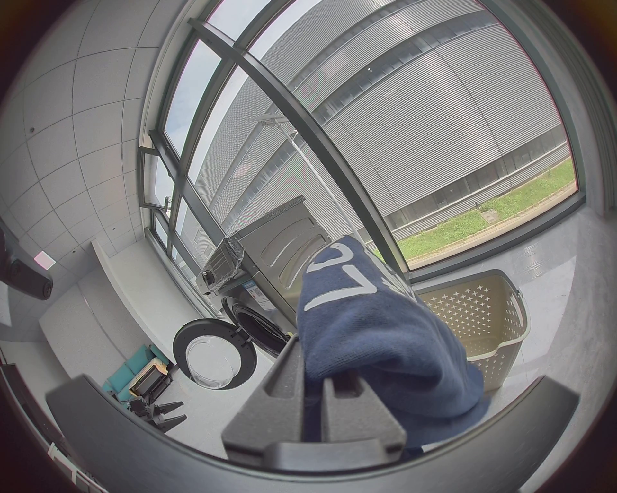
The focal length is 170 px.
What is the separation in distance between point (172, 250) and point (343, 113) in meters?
4.13

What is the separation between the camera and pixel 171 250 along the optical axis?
3.15m

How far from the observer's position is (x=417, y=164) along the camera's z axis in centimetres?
71.9

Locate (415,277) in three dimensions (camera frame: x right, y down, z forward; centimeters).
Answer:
(67.1, 20.0, 94.0)

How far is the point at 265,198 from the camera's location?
1258mm

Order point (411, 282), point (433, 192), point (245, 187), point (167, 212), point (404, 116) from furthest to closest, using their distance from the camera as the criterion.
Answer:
point (167, 212), point (245, 187), point (411, 282), point (433, 192), point (404, 116)

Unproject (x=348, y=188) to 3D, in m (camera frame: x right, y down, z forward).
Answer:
(0.199, -0.292, 0.802)

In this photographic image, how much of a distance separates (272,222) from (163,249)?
4.43 meters

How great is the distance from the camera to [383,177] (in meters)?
0.84

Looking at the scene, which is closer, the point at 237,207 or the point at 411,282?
the point at 411,282

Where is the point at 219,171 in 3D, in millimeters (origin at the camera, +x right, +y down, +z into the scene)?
(-819, -689, 1349)

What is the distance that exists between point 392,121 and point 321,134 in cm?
37.5

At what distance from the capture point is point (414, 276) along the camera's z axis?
0.95 metres

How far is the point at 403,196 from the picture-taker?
83.4 centimetres

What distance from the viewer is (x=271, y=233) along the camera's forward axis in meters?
0.50

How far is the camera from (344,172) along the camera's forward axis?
78.8 centimetres

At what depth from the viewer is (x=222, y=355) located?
2.187 feet

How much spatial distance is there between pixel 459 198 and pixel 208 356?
60.52 inches

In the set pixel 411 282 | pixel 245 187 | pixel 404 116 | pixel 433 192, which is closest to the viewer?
pixel 404 116

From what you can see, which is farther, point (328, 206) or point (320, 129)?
point (328, 206)

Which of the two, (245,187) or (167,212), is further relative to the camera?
(167,212)

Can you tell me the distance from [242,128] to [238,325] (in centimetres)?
130.5

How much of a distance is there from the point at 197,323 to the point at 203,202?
1520mm
